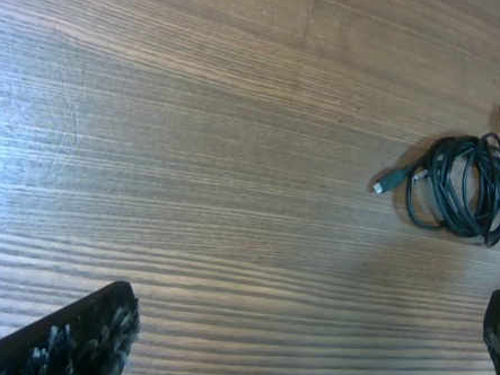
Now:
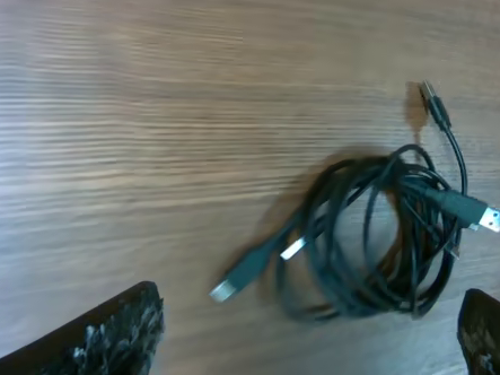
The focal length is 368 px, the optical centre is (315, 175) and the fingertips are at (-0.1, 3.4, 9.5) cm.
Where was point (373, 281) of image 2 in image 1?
[467, 211]
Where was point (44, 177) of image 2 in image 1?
[306, 95]
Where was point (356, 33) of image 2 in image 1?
[467, 66]
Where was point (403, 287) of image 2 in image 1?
[482, 221]
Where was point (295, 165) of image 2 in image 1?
[423, 130]
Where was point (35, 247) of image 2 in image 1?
[293, 129]
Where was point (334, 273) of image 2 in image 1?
[444, 197]
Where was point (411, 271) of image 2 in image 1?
[488, 212]
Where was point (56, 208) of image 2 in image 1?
[307, 112]
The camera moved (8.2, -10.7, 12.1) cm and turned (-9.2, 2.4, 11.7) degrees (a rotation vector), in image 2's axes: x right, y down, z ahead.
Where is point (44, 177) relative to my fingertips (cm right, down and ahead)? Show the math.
In image 1: (306, 95)
Lens distortion: small
Corrected for the turn = (306, 95) rotated by (9.2, -2.4, -11.7) degrees = (267, 36)
Parallax in x = 267 - 44 = 223 px
Pixels from centre = 267 - 315 = -48 px
Depth = (focal length × move right - pixels from centre × move ahead) / parallax = (368 × 8.2 - (-48) × 12.1) / 223 = (3017.6 - (-580.8)) / 223 = 3598.4 / 223 = 16.1 cm
Right of the camera = (x - centre x) × depth / focal length = (44 - 315) × 16.1 / 368 = -11.9 cm
Down from the camera = (y - centre y) × depth / focal length = (177 - 175) × 16.1 / 368 = 0.1 cm
Offset = (right, down, depth) - fingertips = (-11.9, 0.1, 16.1) - (-0.1, 3.4, 9.5) = (-11.8, -3.3, 6.6) cm
Would the fingertips close on that exact spot? no
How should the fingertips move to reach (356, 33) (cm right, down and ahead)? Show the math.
In image 1: (467, 66)
Lens distortion: small
Corrected for the turn = (467, 66) rotated by (9.2, -2.4, -11.7) degrees = (427, -29)
Parallax in x = 427 - 356 = 71 px
Pixels from centre = 427 - 315 = 112 px
Depth = (focal length × move right - pixels from centre × move ahead) / parallax = (368 × 8.2 - 112 × 12.1) / 71 = (3017.6 - 1355.2) / 71 = 1662.4 / 71 = 23.4 cm
Right of the camera = (x - centre x) × depth / focal length = (356 - 315) × 23.4 / 368 = 2.6 cm
Down from the camera = (y - centre y) × depth / focal length = (33 - 175) × 23.4 / 368 = -9.0 cm
Offset = (right, down, depth) - fingertips = (2.6, -9.0, 23.4) - (-0.1, 3.4, 9.5) = (2.7, -12.4, 13.9) cm
Would the fingertips close on that exact spot? no
